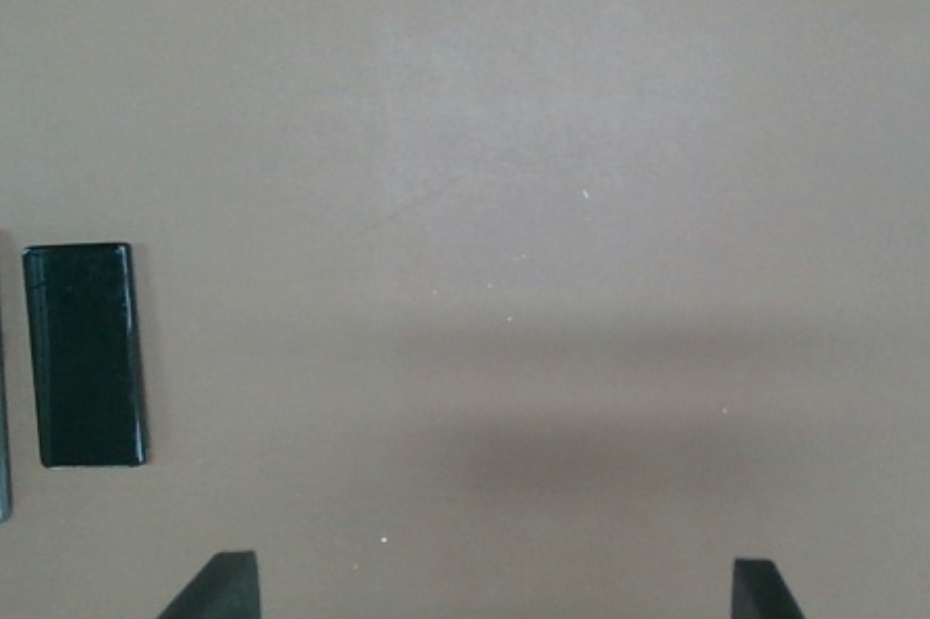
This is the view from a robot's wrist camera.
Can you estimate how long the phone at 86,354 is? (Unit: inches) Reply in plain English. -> The longest side of the phone at 86,354 is approximately 6.1 in.
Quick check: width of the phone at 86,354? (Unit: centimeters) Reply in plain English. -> From the image, the width of the phone at 86,354 is estimated at 7.6 cm.
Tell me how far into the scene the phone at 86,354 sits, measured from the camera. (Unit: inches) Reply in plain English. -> The phone at 86,354 appears at a camera distance of 21.8 in.
